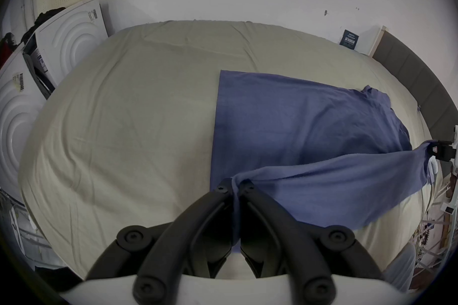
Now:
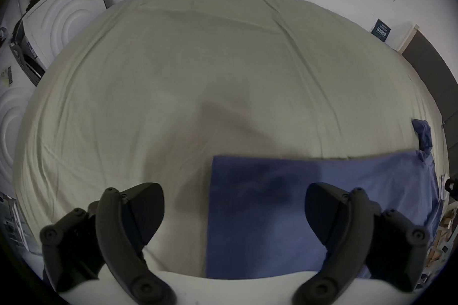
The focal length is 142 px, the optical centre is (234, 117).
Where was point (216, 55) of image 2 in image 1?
[206, 76]
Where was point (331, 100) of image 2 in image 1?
[277, 95]
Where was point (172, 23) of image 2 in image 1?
[174, 55]
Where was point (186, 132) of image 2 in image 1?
[193, 115]
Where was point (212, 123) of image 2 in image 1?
[206, 110]
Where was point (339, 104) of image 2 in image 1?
[283, 97]
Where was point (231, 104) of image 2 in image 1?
[215, 101]
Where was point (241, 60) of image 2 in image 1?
[220, 78]
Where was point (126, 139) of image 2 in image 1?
[157, 121]
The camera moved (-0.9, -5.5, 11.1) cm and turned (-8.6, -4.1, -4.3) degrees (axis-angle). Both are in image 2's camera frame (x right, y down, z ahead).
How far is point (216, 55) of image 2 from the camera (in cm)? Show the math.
Match in image 1: (206, 76)
Lens distortion: too large to triangulate
Estimated depth ≈ 16.1 cm
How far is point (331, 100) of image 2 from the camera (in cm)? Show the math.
Match in image 1: (277, 95)
Lens distortion: too large to triangulate
Estimated depth ≈ 14.5 cm
